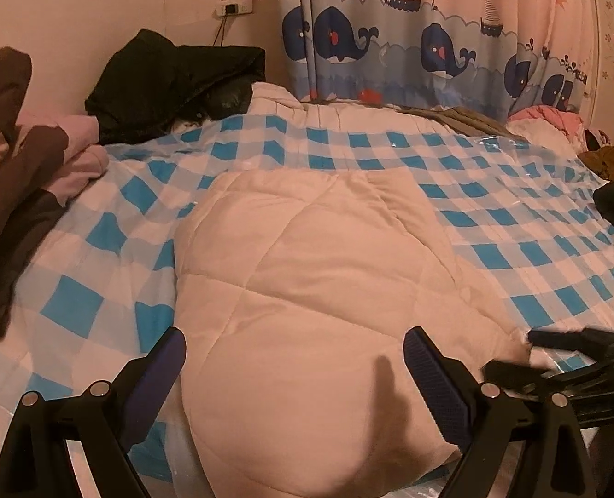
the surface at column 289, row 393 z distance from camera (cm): 13.2
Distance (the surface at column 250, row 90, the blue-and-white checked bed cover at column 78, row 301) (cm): 70.2
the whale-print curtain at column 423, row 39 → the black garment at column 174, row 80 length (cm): 85.6
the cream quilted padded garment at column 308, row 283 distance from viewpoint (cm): 17.1
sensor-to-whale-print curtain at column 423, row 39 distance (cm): 75.9
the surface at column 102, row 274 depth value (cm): 23.8
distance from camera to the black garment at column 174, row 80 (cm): 56.9
